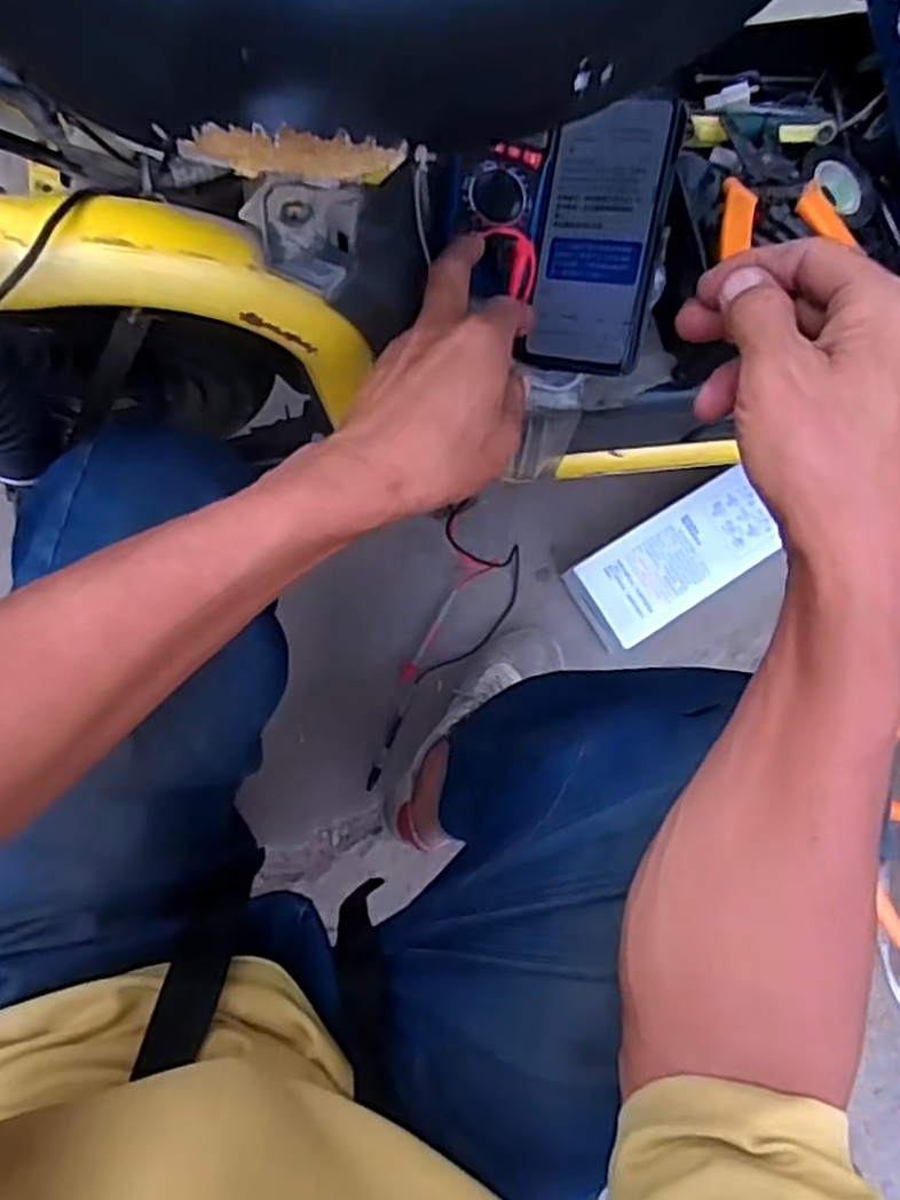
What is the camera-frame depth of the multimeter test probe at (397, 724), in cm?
87.2
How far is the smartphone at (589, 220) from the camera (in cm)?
51.3
